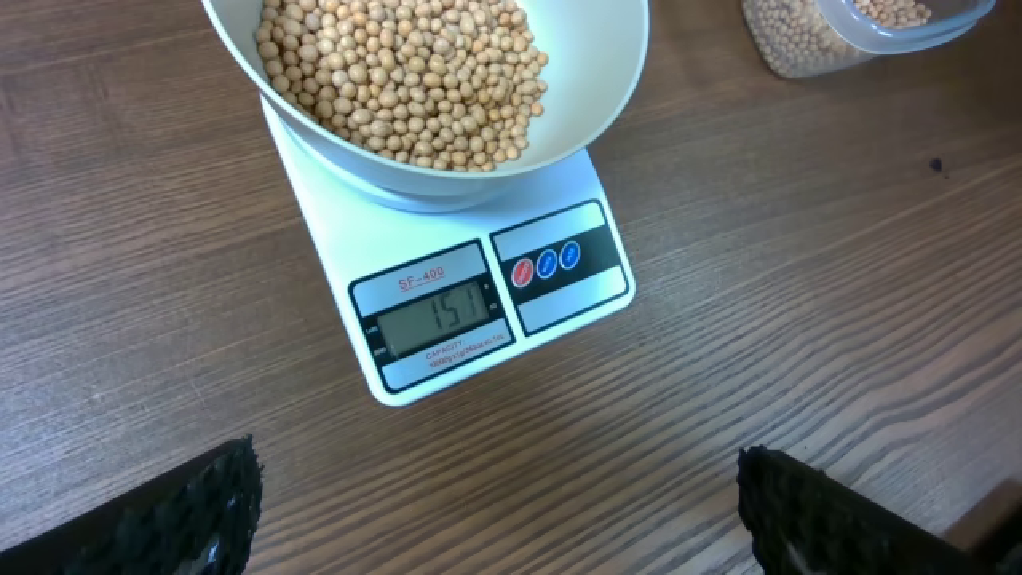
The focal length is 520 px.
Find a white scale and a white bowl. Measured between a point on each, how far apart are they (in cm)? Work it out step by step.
White scale: pixel (467, 285), depth: about 25.6 cm
White bowl: pixel (591, 32), depth: about 23.9 cm
Offset across the image: about 13.1 cm
Depth offset = 25.6 - 23.9 = 1.7 cm
Straight-line distance = sqrt(offset across the image^2 + depth offset^2) = sqrt(13.1^2 + 1.7^2) = 13.2 cm
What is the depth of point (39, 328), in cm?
21.5
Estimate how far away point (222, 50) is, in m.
0.257
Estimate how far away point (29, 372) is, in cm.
21.1
